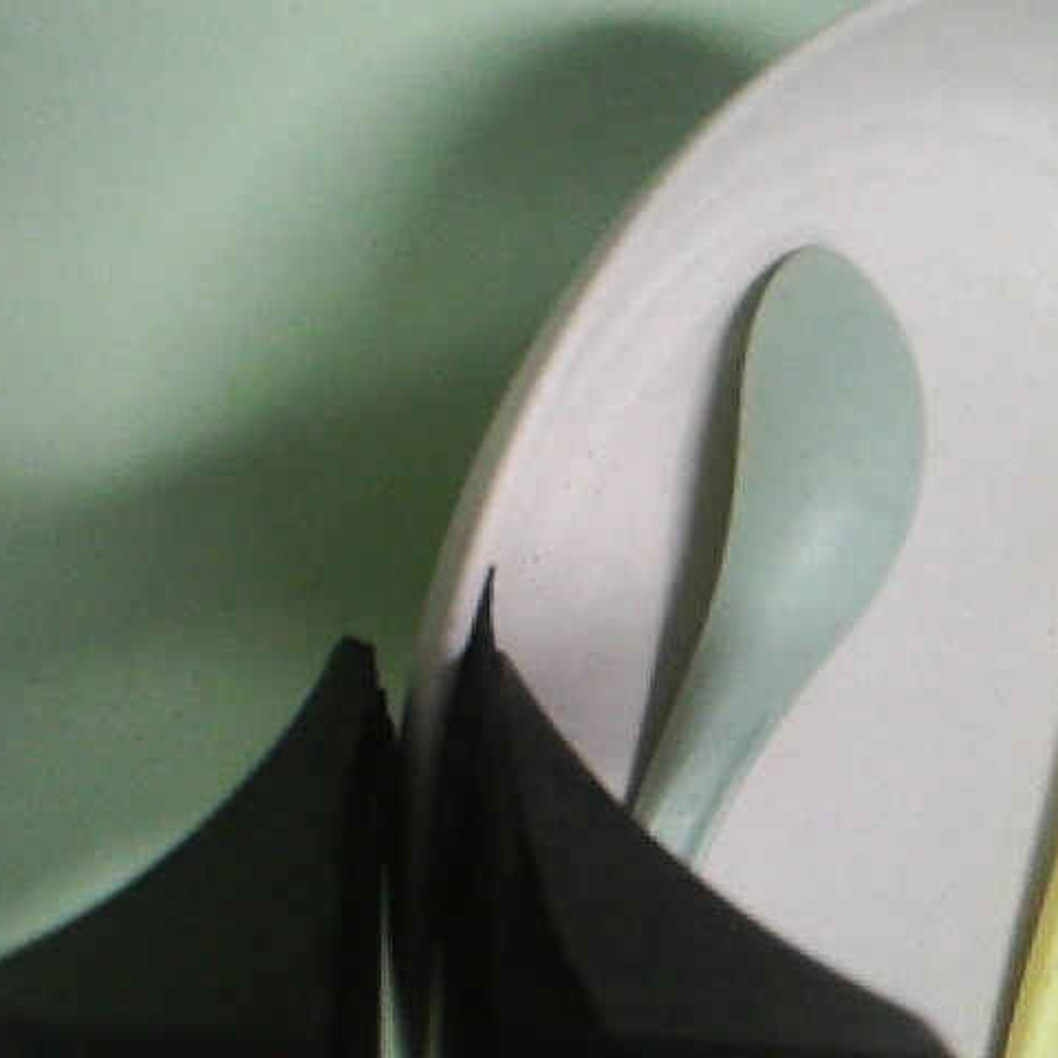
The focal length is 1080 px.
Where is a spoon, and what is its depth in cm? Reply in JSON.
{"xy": [834, 408], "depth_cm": 17.7}
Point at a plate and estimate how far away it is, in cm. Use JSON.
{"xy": [946, 142], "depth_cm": 17.7}
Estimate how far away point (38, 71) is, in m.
0.155
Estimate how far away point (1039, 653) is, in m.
0.213
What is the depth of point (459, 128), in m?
0.193
